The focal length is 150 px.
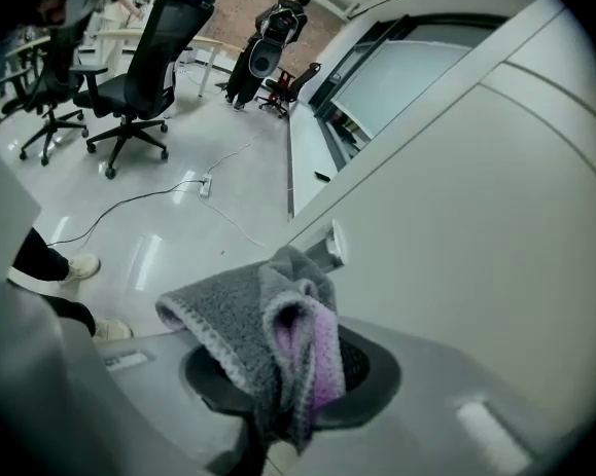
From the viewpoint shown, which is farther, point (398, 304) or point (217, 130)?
point (217, 130)

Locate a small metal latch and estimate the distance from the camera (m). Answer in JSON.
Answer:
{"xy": [330, 246], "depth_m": 0.119}

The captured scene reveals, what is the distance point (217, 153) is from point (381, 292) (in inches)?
56.03

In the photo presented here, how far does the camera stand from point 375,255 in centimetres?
8.4

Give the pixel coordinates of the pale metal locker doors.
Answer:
(502,207)

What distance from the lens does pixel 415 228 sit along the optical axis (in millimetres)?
67

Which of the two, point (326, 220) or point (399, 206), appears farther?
point (326, 220)

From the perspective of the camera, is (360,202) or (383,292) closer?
(383,292)

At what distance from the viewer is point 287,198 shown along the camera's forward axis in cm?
129.8

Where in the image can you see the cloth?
[274,326]

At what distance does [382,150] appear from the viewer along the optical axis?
0.092m

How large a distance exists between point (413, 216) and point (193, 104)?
2.250 m

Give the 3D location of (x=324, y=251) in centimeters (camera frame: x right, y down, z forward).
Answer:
(2.2, 1.1, 12.4)

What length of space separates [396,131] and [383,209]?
58 mm

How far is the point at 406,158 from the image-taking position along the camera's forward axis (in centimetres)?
7.7

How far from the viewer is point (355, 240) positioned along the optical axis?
10.1 centimetres

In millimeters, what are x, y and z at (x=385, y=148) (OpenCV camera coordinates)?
(61, -62, 90)

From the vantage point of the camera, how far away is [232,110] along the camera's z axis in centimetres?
150.5

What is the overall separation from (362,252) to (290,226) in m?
0.112

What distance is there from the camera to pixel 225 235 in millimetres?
856
